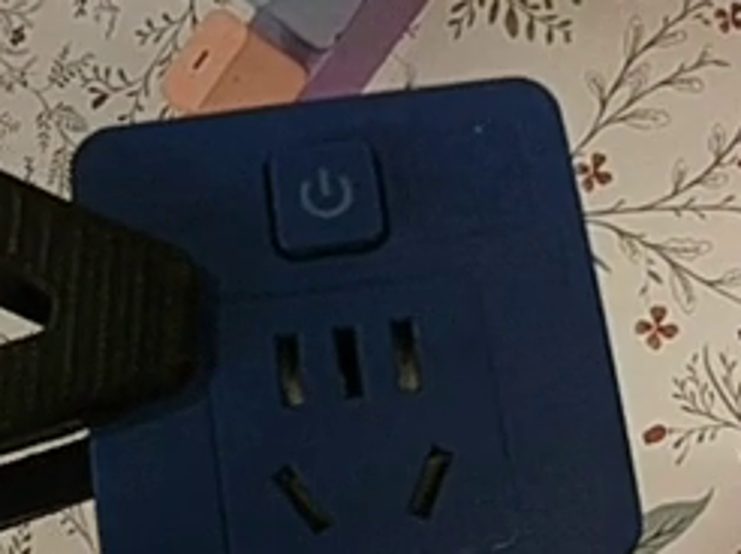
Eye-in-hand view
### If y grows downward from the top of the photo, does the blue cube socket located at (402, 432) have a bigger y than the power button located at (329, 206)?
Yes.

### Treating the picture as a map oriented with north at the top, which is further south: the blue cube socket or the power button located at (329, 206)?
The blue cube socket.

